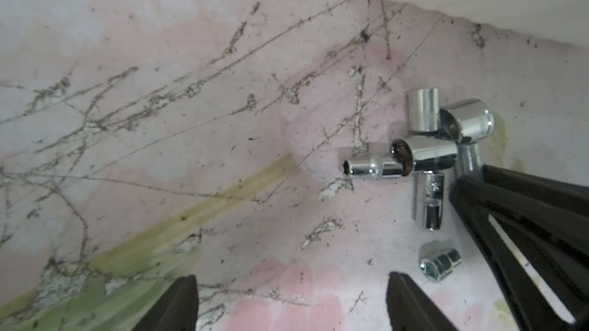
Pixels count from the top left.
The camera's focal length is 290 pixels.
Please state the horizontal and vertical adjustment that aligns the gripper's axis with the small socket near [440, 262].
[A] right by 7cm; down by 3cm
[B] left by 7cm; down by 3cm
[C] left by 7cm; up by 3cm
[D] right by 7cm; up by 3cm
[A] right by 7cm; down by 3cm
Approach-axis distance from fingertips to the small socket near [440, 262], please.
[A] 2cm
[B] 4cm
[B] 4cm
